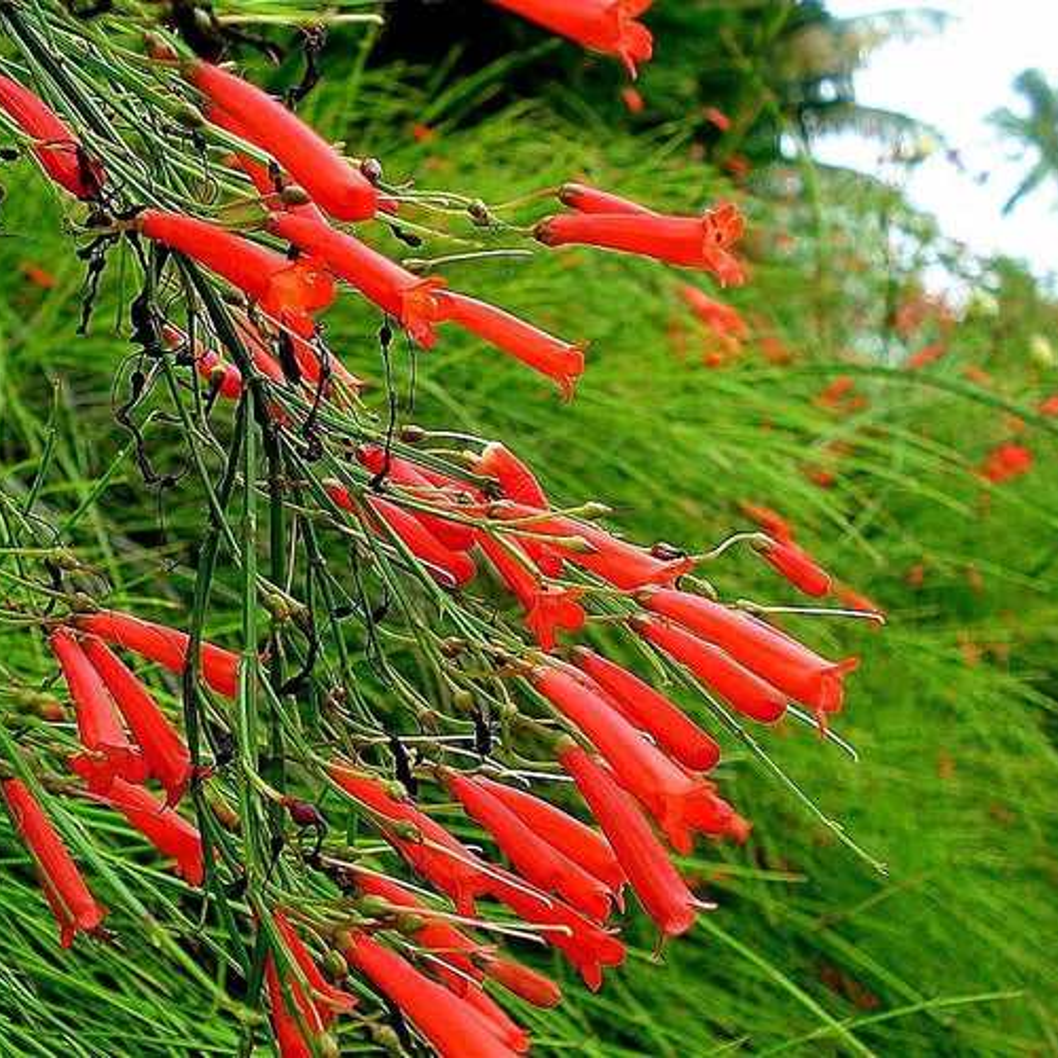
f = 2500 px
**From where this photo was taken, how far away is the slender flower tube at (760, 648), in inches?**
Approx. 11.6 in.

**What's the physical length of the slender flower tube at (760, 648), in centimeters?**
Approx. 2.5 cm.

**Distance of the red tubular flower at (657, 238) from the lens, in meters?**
Approx. 0.303 m.

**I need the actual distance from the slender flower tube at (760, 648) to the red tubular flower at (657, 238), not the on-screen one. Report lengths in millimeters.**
Approx. 51 mm.

